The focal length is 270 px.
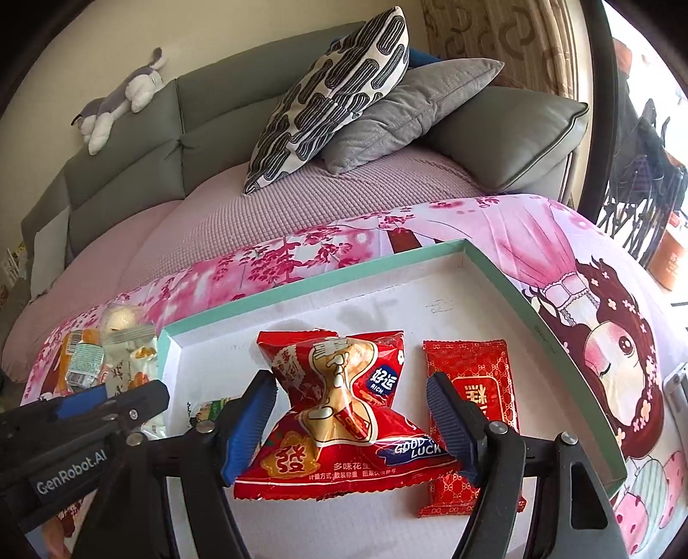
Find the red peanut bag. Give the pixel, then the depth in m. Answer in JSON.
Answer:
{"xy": [344, 409], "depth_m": 0.075}

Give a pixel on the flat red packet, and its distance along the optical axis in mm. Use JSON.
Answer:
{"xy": [475, 362], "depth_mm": 155}

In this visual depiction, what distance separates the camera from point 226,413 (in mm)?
77

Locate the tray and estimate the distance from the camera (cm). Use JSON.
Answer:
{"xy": [507, 283], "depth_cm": 17.4}

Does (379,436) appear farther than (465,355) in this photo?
No

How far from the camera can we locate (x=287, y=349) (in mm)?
101

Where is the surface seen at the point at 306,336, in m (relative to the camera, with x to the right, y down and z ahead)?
(-0.017, 0.014, 0.108)

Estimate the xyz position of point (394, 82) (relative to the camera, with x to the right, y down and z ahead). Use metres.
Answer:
(0.077, -0.376, 0.328)

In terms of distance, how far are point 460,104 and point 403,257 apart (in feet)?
1.31

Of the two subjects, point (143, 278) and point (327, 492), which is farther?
point (143, 278)

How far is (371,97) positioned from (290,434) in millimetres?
463

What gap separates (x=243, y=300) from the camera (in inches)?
8.18

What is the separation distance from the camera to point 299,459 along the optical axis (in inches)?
2.83

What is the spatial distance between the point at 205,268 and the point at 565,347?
392mm

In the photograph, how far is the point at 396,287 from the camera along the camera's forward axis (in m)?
0.23

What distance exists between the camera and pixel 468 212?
0.29 meters

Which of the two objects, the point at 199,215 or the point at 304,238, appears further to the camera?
the point at 199,215

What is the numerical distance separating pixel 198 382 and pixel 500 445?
0.707 ft

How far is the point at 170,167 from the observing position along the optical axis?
2.314 feet

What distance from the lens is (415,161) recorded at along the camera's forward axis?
414mm
